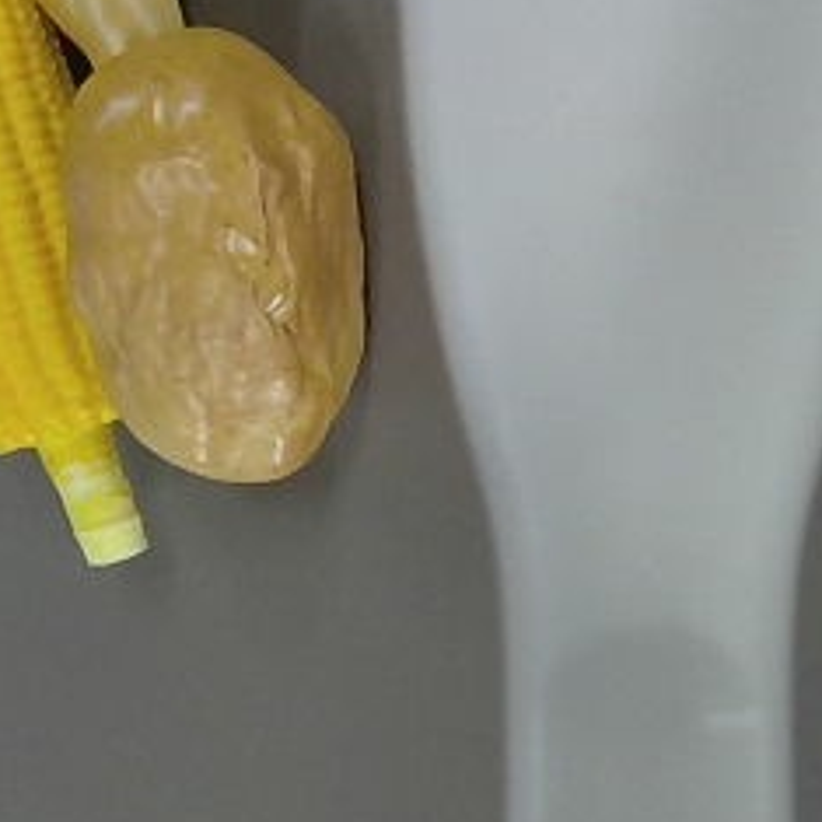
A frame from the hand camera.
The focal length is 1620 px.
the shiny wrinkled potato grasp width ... 0.06 m.
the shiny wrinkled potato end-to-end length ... 0.09 m.
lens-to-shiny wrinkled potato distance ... 0.31 m.
